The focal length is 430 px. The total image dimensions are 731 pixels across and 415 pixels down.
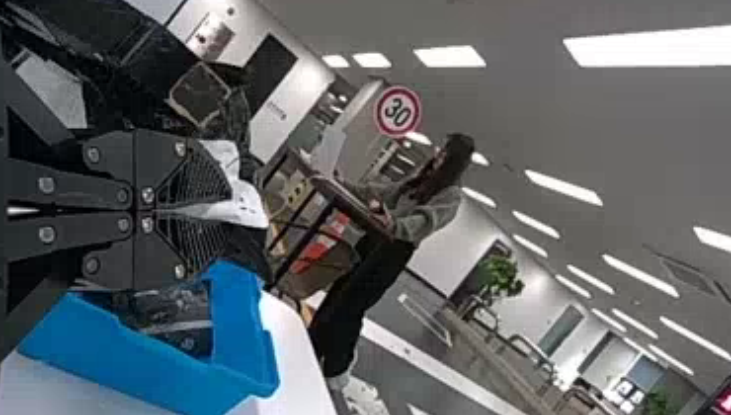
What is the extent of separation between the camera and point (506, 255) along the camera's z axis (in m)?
6.705

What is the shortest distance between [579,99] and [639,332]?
212.26 inches

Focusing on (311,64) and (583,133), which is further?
(311,64)

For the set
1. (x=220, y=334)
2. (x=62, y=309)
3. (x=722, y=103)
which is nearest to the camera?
(x=62, y=309)

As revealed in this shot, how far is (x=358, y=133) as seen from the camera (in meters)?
5.628

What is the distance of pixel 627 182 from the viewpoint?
409.0cm

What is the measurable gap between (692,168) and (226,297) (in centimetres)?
374.0

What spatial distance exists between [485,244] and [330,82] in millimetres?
3474

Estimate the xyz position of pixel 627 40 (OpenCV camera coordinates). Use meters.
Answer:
(1.525, -0.974, 2.475)

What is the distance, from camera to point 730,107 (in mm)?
2426

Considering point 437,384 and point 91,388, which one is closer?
point 91,388

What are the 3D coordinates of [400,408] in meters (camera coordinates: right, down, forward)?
(0.236, 1.369, 2.916)

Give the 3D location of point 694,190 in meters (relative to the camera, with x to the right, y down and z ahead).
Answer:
(2.653, -0.136, 3.425)

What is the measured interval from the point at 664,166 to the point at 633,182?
59.8cm

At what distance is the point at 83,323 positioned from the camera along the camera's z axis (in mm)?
333

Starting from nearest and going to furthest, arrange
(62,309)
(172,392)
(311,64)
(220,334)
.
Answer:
(62,309) → (172,392) → (220,334) → (311,64)

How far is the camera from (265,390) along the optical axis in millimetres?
393

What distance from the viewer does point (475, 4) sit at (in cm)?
319.2

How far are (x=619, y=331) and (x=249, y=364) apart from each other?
8013mm

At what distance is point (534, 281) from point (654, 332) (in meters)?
2.221

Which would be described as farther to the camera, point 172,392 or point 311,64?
point 311,64

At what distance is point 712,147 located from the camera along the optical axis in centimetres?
283.0

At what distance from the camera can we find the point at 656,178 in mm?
3650
